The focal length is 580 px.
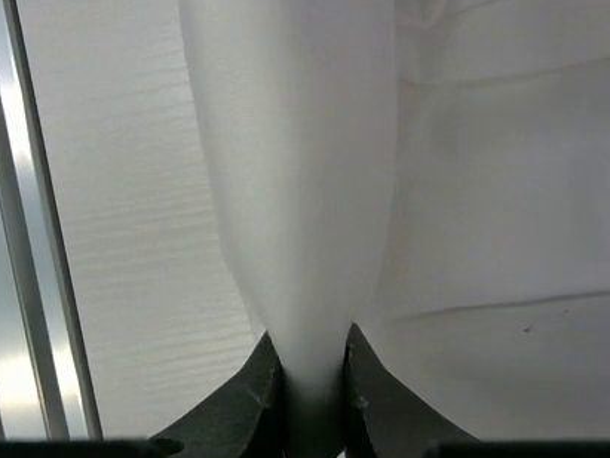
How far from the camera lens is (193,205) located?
0.681 feet

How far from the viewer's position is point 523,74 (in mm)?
178

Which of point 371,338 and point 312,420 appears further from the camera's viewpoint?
point 371,338

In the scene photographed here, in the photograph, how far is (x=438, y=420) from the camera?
0.086m

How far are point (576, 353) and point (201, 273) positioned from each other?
0.421ft

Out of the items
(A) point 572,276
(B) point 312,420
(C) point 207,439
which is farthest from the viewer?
(A) point 572,276

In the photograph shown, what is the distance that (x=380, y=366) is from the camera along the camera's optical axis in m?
0.113

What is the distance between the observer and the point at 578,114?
17.5cm

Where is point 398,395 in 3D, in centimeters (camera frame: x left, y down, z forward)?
(-1.6, 2.8, 9.7)

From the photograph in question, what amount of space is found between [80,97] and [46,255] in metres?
0.061

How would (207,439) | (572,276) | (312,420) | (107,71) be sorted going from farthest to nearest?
(107,71) > (572,276) > (312,420) > (207,439)

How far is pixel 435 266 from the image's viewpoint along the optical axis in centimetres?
18.7

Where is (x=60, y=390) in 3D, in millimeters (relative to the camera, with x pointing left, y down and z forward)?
(95, 63, 223)

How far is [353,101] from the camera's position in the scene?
0.124 metres

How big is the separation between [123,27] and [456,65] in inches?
4.60

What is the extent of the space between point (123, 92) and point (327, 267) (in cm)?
12.6

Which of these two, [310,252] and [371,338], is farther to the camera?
[371,338]

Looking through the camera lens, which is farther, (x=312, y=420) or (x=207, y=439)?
(x=312, y=420)

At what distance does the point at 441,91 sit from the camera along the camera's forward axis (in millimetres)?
184

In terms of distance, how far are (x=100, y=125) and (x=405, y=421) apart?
0.562 ft

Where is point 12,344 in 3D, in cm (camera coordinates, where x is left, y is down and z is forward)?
(11.4, 4.5, 22.7)

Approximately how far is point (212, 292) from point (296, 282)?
8.9cm

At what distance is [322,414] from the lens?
0.120 metres
